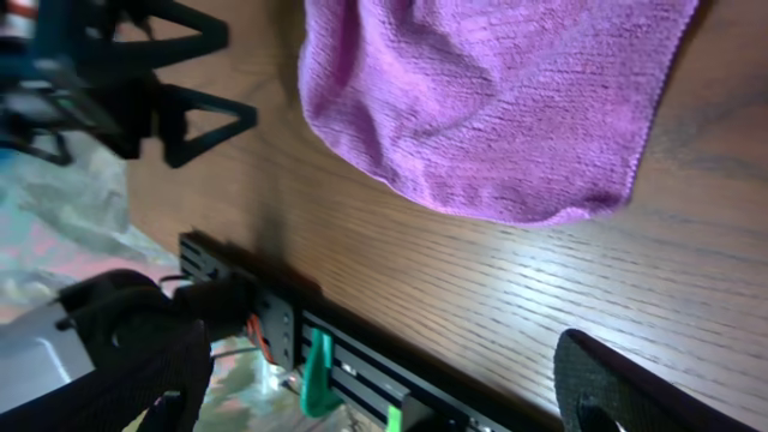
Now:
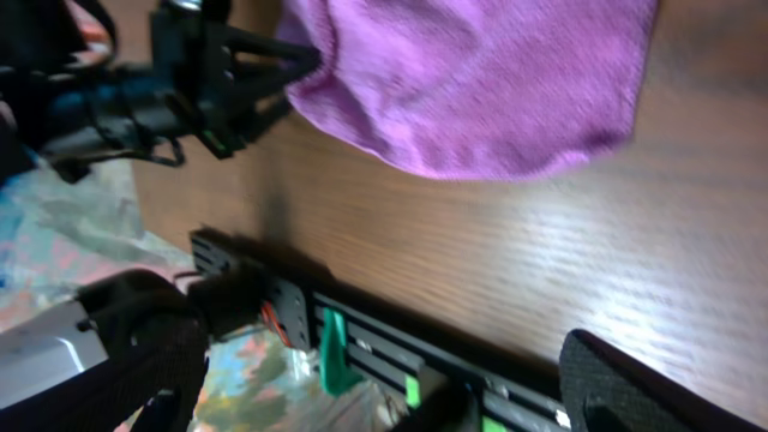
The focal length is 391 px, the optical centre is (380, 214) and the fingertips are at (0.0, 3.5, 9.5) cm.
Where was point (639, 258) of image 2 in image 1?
[629, 314]
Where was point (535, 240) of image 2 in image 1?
[532, 285]
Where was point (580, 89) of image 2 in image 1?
[588, 150]
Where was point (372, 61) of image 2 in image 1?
[391, 91]
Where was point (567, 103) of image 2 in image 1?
[574, 160]
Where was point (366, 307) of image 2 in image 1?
[356, 332]
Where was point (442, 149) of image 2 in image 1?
[450, 186]
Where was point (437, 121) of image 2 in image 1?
[448, 159]
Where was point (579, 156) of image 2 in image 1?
[579, 211]
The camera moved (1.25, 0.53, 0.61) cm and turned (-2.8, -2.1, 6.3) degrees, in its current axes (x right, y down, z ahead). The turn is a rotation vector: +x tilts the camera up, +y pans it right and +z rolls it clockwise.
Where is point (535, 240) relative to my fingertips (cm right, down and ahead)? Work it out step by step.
In image 1: (532, 285)
Lens distortion: small
With the camera's turn undone = (532, 285) rotated by (2.8, 2.1, -6.3) degrees = (554, 248)
Parallax in x = 554 − 535 = 19 px
Pixels from centre = 554 − 380 = 174 px
Depth = (focal length × move right − pixels from centre × move ahead) / parallax = (391 × 1.25 − 174 × 0.61) / 19 = (488.75 − 106.14) / 19 = 382.61 / 19 = 20.1 cm
Right of the camera = (x − centre x) × depth / focal length = (535 − 380) × 20.1 / 391 = 8.0 cm
Down from the camera = (y − centre y) × depth / focal length = (240 − 214) × 20.1 / 391 = 1.3 cm
From the fingertips = (right, down, depth) − fingertips = (8.0, 1.3, 20.1) − (0.0, 3.5, 9.5) = (8.0, -2.2, 10.6) cm
Between the fingers? no
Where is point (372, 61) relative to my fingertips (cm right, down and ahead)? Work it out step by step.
In image 1: (391, 91)
Lens distortion: small
With the camera's turn undone = (391, 91) rotated by (2.8, 2.1, -6.3) degrees = (391, 68)
Parallax in x = 391 − 372 = 19 px
Pixels from centre = 391 − 380 = 11 px
Depth = (focal length × move right − pixels from centre × move ahead) / parallax = (391 × 1.25 − 11 × 0.61) / 19 = (488.75 − 6.71) / 19 = 482.04 / 19 = 25.4 cm
Right of the camera = (x − centre x) × depth / focal length = (372 − 380) × 25.4 / 391 = -0.5 cm
Down from the camera = (y − centre y) × depth / focal length = (61 − 214) × 25.4 / 391 = -9.9 cm
From the fingertips = (right, down, depth) − fingertips = (-0.5, -9.9, 25.4) − (0.0, 3.5, 9.5) = (-0.5, -13.4, 15.9) cm
Between the fingers? no
